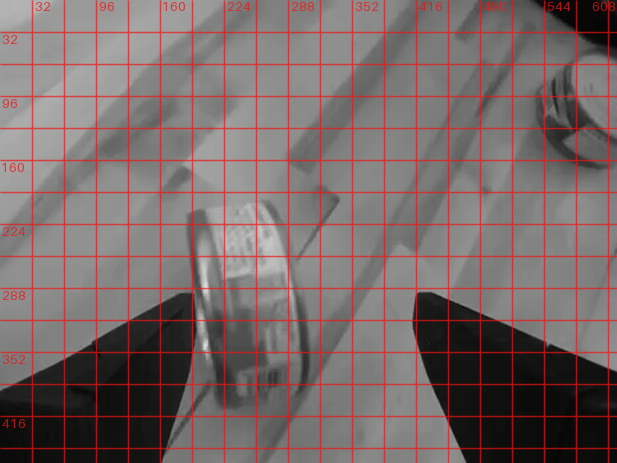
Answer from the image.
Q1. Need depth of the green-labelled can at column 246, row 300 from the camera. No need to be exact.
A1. about 14 centimeters

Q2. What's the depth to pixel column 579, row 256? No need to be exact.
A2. about 30 centimeters

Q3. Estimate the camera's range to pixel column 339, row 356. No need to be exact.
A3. about 23 centimeters

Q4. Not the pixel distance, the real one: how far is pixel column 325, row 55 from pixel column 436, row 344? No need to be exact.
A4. about 25 centimeters

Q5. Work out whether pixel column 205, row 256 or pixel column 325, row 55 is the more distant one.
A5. pixel column 325, row 55

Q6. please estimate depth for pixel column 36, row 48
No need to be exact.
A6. about 23 centimeters

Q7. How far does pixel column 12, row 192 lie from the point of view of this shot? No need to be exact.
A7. about 20 centimeters

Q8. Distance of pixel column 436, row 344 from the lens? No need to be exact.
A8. about 10 centimeters

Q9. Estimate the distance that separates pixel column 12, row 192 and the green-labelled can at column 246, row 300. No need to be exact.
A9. about 16 centimeters

